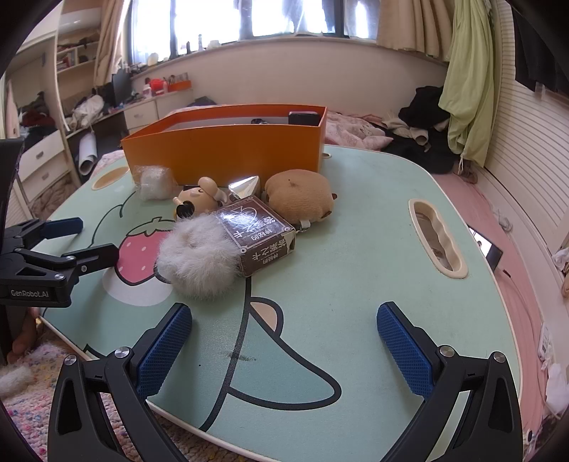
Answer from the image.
est. distance the dark card box at [257, 233] to the brown plush at [298, 193]:
44 mm
3D distance between the white fluffy scrunchie at [197, 261] and the small cartoon figurine at [197, 200]:
60 mm
estimated width of the brown plush:
49 mm
the brown plush vs the white fluffy scrunchie farther:
the brown plush
distance from camera to the dark card box:
132 mm
